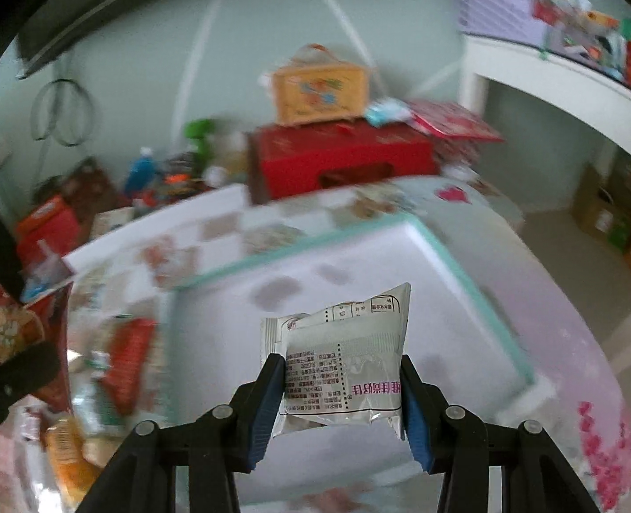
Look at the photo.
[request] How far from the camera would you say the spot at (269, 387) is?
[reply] 3.5 inches
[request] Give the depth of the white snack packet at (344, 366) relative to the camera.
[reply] 3.9 inches
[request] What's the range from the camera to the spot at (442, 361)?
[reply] 8.0 inches
